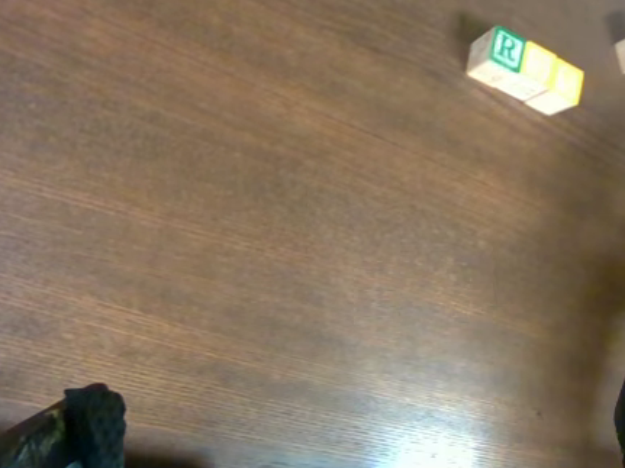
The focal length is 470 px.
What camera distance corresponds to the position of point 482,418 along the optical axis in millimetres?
358

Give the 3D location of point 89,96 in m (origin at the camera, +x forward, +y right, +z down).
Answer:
(0.295, -0.133, -0.082)

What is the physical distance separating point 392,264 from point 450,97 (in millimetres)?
142

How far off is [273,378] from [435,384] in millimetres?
125

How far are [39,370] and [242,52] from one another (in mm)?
231

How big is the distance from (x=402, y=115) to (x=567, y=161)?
0.166 metres

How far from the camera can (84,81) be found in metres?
0.294

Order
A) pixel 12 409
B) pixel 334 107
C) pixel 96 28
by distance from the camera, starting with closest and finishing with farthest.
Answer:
pixel 12 409 < pixel 96 28 < pixel 334 107

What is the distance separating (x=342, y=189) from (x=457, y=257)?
0.107 metres

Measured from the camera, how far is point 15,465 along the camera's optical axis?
7.1cm

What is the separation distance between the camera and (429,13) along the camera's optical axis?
1.202 feet

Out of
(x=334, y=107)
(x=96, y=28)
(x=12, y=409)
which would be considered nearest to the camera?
(x=12, y=409)

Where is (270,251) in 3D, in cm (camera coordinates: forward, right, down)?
(32.0, -2.7, 1.2)

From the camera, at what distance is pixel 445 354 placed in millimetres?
353

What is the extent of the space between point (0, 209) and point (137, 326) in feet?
0.324

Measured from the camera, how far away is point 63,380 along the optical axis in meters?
0.282

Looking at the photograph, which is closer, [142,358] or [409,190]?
[142,358]

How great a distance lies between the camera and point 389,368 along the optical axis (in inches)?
13.36

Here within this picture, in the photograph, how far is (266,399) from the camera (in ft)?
1.027

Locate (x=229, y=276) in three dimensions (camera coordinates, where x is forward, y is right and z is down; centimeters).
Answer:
(31.2, -5.3, 2.7)

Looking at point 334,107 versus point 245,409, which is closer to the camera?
point 245,409

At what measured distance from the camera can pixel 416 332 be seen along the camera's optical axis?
1.139 ft
